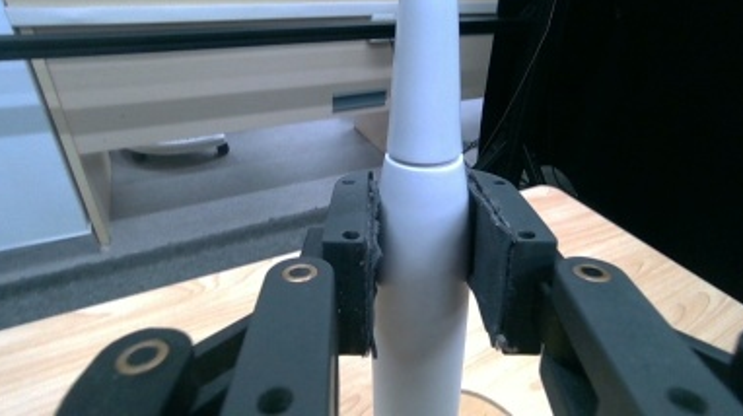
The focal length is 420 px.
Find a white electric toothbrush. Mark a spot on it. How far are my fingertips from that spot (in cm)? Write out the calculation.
Where the fingertips would meet: at (411, 210), depth ≈ 11.4 cm
White electric toothbrush: at (421, 96), depth ≈ 8.8 cm
Ahead = object depth − fingertip depth = 8.8 − 11.4 = -2.6 cm
Right of the fingertips ≈ 0.0 cm
Down from the fingertips ≈ -2.6 cm
Distance = √(ahead² + right² + down²) = √((-2.6)² + 0.0² + (-2.6)²) = 3.7 cm
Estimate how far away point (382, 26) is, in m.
1.053
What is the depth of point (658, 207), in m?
1.103
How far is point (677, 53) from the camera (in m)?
0.995
